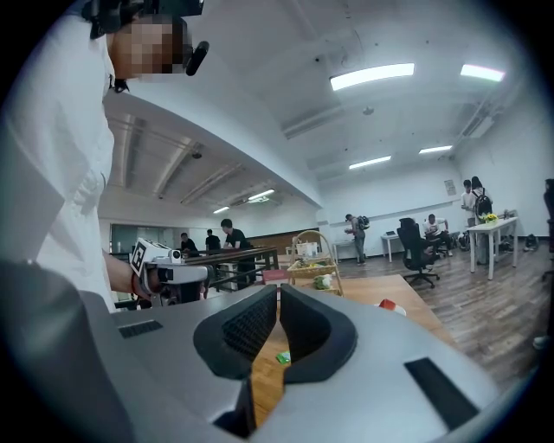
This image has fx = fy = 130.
### How far does the point at (391,150) lie from the point of view of this shot? (in feet) Roughly is fine. Just the number.
11

### Of the point at (351,176) and the point at (372,268), which one is farther from the camera?
point at (351,176)

### How far does the point at (182,188) lie from the point of view of this shot? (in feet) Roughly is fine. Just the number.
15

### Depth comparison between the point at (340,219) and the point at (341,272): which is farther?
point at (340,219)

